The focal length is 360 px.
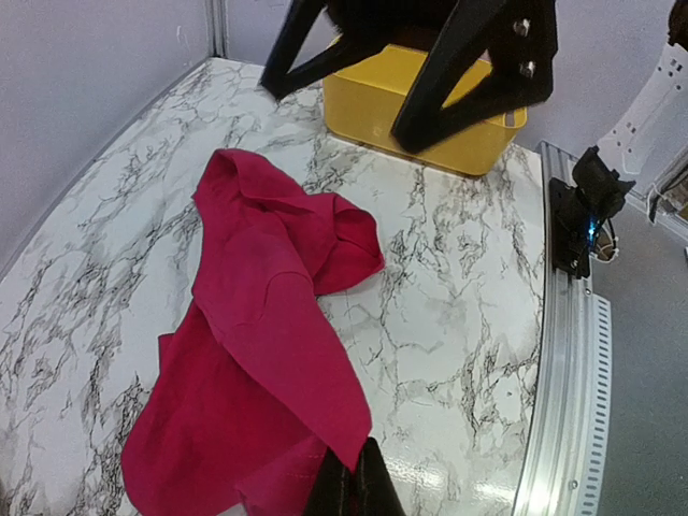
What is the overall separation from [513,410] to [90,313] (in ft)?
1.644

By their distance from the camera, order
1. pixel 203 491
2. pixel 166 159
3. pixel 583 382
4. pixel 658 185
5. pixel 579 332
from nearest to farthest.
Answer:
pixel 203 491 → pixel 583 382 → pixel 579 332 → pixel 166 159 → pixel 658 185

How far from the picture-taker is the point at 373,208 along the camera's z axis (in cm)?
47.8

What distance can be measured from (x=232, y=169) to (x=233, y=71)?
326 mm

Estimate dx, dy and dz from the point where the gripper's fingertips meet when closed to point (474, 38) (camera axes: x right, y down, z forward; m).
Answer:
(0.038, -0.125, 0.002)

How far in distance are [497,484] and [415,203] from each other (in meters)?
0.368

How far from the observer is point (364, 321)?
39.4 cm

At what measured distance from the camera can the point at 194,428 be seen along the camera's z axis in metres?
0.288

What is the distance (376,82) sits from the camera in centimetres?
61.2

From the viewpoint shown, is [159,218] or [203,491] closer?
[203,491]

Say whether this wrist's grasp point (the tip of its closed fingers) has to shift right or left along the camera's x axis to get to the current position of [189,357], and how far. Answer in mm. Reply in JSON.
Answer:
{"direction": "left", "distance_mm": 157}

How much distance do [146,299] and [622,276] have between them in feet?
2.276

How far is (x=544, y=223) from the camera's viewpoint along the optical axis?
0.514 meters

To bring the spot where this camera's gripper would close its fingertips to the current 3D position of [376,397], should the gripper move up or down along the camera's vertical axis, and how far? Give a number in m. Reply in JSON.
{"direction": "down", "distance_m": 0.081}

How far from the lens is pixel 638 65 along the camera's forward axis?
44.3cm

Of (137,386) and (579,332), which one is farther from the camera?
(579,332)

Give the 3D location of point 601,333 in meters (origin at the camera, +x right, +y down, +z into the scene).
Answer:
(0.355, 0.097, 0.424)

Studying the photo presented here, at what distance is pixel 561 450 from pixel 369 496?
401mm

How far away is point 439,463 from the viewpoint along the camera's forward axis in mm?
322

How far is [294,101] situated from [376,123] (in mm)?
184

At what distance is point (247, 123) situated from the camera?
1.773 feet

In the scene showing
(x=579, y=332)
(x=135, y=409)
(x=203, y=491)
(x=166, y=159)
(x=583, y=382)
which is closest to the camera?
(x=203, y=491)

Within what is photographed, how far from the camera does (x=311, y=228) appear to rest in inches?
16.05

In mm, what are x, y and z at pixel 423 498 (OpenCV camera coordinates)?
(71, 229, 302)

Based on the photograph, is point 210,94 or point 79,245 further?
point 210,94

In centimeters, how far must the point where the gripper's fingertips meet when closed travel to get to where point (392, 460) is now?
26.9

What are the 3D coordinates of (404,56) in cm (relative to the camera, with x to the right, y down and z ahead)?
(9.6, -37.0, 56.7)
